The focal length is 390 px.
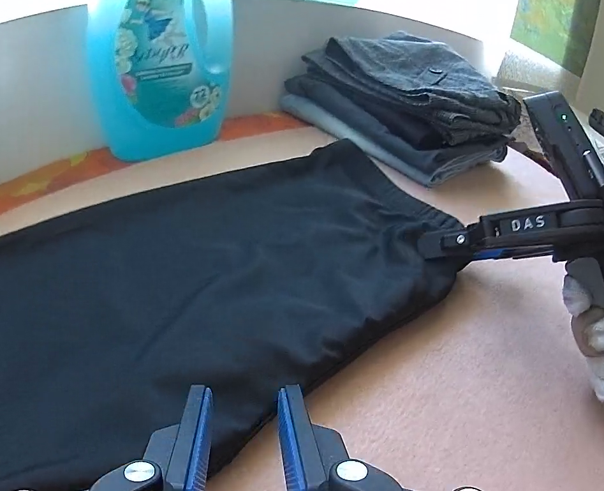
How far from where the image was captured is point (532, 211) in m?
0.208

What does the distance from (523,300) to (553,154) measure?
5.54 inches

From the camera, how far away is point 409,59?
0.507m

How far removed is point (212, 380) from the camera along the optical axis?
0.190m

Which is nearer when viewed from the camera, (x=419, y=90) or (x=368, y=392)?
(x=368, y=392)

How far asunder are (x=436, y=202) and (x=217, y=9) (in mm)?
320

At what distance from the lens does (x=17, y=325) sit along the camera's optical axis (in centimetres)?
19.9

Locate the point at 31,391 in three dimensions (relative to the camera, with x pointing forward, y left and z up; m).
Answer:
(0.165, 0.145, -0.076)

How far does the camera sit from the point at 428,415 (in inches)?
7.99

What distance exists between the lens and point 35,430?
0.482ft

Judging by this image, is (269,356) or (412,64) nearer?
(269,356)

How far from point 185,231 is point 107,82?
0.191 meters

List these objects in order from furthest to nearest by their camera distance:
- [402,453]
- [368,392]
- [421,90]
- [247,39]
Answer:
[247,39], [421,90], [368,392], [402,453]

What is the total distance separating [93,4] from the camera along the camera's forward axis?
0.966 ft

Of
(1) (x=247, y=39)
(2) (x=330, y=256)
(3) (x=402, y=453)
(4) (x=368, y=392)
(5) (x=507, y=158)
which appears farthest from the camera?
(5) (x=507, y=158)

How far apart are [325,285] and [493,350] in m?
0.132

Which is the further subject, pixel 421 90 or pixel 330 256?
pixel 421 90

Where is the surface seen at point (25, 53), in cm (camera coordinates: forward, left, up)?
(29.5, 27.0, 21.0)

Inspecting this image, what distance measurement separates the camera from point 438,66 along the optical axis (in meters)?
0.510

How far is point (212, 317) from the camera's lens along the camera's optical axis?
0.751 ft

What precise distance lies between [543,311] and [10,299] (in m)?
0.423

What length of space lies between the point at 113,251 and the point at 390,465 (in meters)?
0.234

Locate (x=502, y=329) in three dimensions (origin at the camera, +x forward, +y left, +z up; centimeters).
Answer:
(27.2, -15.7, -5.9)
